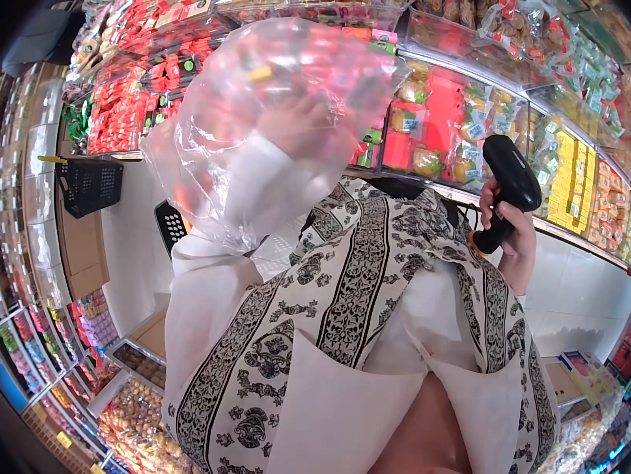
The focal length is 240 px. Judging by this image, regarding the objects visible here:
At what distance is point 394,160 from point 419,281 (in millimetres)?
326

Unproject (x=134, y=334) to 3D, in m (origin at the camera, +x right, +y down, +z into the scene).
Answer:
(-1.144, 0.590, 1.109)

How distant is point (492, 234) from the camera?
0.263 m

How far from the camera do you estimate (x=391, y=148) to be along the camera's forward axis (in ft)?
1.442

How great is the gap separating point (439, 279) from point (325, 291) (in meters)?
0.099

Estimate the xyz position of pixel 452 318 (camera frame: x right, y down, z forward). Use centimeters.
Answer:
(11.4, 6.7, 17.0)

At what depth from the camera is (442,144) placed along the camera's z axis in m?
0.412

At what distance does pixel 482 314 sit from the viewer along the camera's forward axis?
0.154m

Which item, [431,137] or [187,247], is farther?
[431,137]

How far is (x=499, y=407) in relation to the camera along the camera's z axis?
10.5 centimetres

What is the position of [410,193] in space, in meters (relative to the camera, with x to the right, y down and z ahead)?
(0.146, -0.068, 0.351)

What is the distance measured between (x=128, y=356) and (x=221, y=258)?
1.448 metres

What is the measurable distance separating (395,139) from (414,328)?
38.1cm

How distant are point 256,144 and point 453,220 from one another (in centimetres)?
30.9

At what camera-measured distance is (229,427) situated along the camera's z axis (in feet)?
0.416

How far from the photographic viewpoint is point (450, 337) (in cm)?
16.4

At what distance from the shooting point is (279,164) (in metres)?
0.286

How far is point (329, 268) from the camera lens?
0.208 meters

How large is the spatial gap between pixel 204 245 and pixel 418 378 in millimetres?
298
